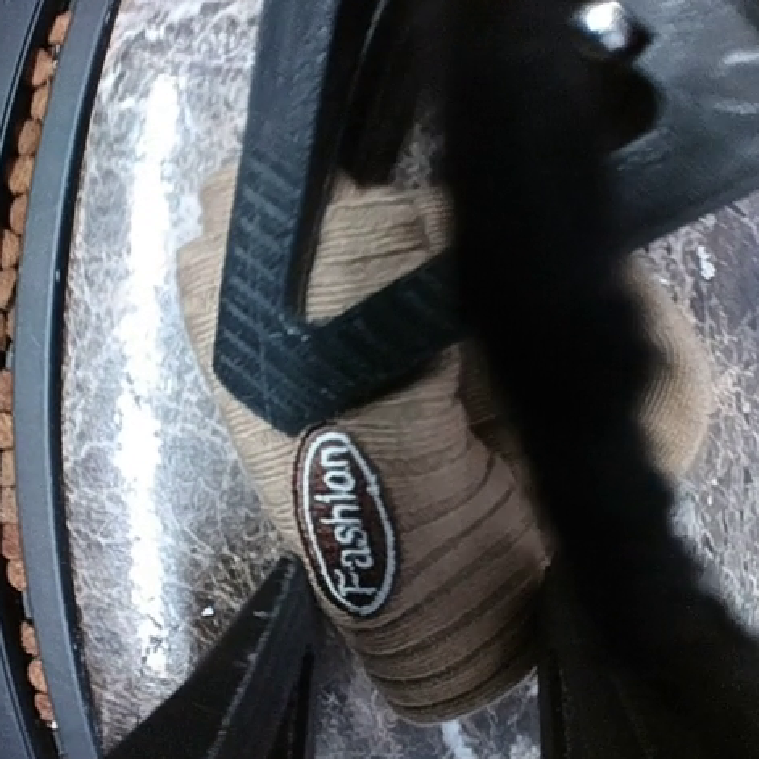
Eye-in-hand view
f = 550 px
The range from the camera to the tan ribbed sock at <400, 503> is seven centimetres.
